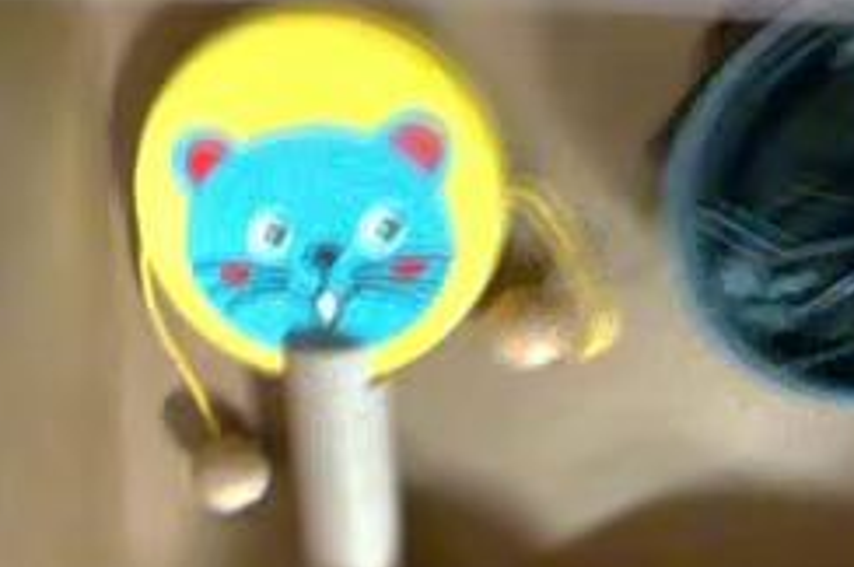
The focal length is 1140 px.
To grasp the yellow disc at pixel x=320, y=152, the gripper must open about 1.9 in.
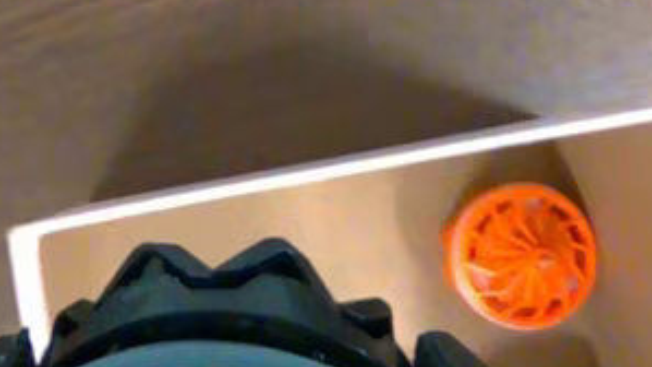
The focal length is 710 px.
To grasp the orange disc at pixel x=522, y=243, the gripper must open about 2.1 in.
